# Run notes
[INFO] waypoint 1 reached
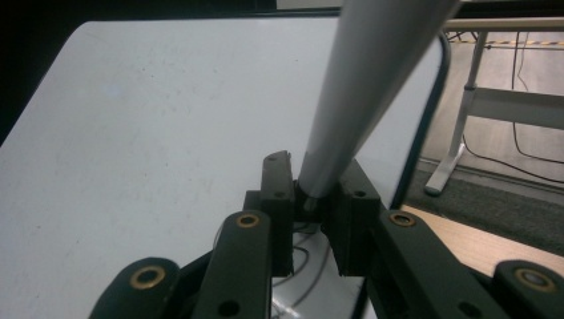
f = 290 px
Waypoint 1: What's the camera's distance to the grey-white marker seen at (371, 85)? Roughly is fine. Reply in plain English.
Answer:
Depth: 44 millimeters.
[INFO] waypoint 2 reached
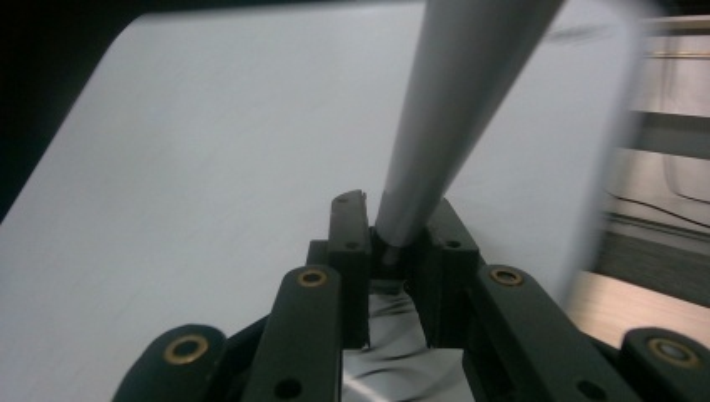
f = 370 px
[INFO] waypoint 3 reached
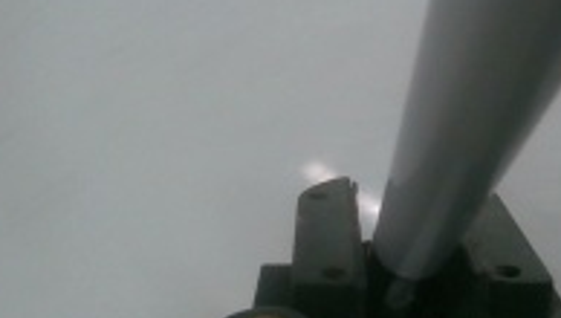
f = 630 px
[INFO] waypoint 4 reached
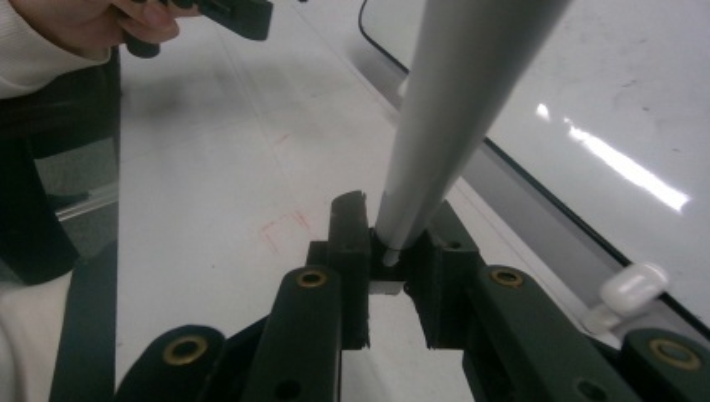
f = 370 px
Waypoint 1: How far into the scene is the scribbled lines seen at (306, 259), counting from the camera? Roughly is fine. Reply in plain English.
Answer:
About 100 millimeters.
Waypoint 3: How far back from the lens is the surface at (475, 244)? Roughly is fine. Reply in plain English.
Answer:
80 millimeters or so.
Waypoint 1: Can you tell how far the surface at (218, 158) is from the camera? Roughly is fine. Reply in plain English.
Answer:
Maybe 154 millimeters.
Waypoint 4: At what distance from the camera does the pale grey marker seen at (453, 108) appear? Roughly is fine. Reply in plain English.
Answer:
Roughly 44 millimeters from the viewpoint.
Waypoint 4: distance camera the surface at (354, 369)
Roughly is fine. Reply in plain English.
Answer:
The depth is 160 millimeters.
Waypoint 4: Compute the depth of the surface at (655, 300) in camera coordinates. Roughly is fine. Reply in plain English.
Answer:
Approximately 137 millimeters.
